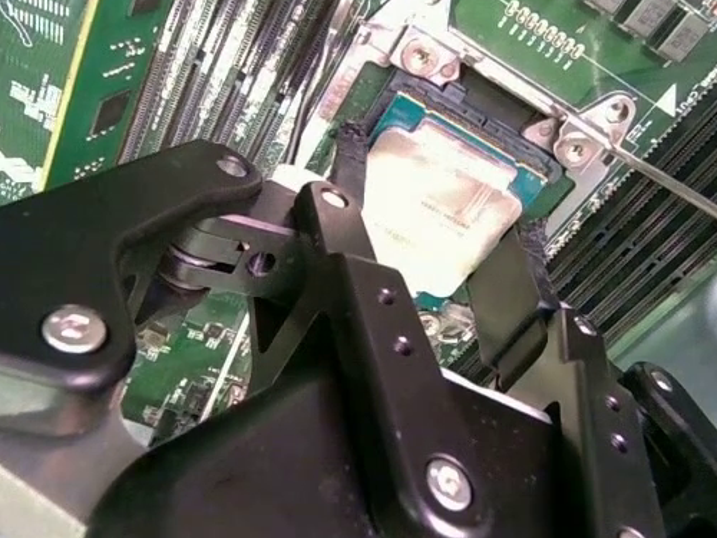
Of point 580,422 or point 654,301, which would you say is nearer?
point 580,422

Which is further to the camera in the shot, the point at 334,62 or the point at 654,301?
the point at 654,301

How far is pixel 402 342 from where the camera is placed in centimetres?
7.8

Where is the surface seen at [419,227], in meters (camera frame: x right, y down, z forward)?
(0.016, -0.011, 0.150)

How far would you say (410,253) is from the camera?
6.05 inches

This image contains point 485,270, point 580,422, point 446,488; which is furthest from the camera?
point 485,270

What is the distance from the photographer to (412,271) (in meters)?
0.157

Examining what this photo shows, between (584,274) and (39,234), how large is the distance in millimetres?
145

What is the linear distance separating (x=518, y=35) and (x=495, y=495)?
0.103 metres

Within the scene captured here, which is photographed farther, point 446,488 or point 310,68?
point 310,68

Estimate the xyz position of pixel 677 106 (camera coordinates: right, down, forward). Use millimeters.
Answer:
(80, -41, 138)

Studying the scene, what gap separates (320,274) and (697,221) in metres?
0.120

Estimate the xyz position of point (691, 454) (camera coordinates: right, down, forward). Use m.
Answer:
(0.059, 0.033, 0.098)

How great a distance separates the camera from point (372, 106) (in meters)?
0.141

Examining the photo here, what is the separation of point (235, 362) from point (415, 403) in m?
0.144

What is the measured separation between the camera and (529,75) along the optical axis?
0.135m

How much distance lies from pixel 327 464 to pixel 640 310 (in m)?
0.144

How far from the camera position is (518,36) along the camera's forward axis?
130mm

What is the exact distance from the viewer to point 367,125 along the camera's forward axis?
0.143 metres

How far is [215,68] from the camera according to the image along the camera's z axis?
0.137 m

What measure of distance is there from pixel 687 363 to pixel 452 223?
0.285 feet

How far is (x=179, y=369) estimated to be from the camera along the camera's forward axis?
207 mm

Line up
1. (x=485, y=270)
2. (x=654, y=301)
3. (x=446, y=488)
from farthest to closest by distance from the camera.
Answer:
1. (x=654, y=301)
2. (x=485, y=270)
3. (x=446, y=488)
